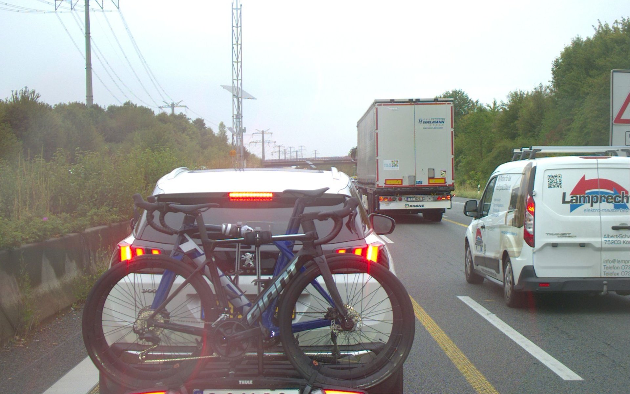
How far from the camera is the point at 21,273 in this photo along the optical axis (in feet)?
35.9

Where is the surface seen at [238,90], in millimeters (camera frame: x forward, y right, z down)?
(67597, -4501, -6123)

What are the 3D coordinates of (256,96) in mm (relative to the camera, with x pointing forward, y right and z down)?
(68139, -3400, -5816)

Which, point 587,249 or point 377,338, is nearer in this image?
point 377,338

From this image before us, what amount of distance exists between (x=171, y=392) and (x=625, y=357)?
5393 mm

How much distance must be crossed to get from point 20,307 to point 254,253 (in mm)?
5789

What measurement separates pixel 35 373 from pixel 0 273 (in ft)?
5.53

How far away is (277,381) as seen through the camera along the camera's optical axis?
551cm

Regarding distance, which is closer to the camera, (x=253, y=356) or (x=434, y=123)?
(x=253, y=356)

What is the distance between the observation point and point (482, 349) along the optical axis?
1005cm

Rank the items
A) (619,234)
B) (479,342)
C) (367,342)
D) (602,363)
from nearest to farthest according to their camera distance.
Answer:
1. (367,342)
2. (602,363)
3. (479,342)
4. (619,234)

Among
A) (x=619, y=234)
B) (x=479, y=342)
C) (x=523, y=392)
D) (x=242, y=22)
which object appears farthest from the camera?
(x=242, y=22)

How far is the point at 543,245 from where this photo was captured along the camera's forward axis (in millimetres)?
12138

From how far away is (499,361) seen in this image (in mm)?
9532

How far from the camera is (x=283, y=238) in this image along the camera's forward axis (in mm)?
5739

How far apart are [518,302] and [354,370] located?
7.63 metres

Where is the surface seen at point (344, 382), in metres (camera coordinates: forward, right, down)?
(5.53, 0.15, 0.93)

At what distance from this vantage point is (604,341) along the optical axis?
35.2ft

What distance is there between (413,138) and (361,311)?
1188 inches

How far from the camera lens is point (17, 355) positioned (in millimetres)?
9699

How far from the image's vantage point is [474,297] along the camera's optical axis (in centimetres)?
1433

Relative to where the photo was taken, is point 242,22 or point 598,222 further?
point 242,22

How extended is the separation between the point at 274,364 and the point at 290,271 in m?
0.63
